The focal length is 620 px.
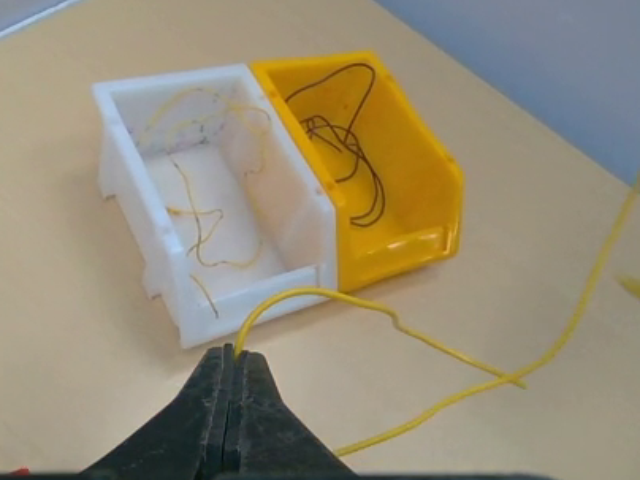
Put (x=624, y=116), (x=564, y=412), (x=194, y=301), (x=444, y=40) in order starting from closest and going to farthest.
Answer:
1. (x=194, y=301)
2. (x=564, y=412)
3. (x=624, y=116)
4. (x=444, y=40)

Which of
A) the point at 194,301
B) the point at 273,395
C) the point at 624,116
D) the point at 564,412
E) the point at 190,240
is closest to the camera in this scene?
the point at 273,395

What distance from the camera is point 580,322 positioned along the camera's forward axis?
55.2 cm

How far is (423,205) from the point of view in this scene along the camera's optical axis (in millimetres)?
512

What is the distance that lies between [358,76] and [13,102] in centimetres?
27.8

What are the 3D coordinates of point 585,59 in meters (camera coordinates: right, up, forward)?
(0.268, 0.182, 0.673)

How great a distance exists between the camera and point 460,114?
25.98 inches

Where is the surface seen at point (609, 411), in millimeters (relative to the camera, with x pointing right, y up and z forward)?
(231, -138, 507)

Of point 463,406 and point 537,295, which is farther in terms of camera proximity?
point 537,295

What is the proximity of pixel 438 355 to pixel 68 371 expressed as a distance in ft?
0.885

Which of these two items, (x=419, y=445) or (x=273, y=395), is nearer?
(x=273, y=395)

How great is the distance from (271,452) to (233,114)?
0.421 m

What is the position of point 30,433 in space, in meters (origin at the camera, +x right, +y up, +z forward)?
(-0.171, -0.114, 0.343)

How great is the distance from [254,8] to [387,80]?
0.668 ft

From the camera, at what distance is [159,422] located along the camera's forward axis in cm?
9.4

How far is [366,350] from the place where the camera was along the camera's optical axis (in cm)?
45.9

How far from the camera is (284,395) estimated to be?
415mm

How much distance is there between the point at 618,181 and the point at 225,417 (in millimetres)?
686

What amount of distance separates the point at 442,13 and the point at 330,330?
431mm

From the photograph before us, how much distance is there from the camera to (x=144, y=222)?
15.89 inches

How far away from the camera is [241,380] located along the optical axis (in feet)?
0.385

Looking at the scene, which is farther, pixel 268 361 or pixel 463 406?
pixel 463 406

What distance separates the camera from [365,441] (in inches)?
16.41
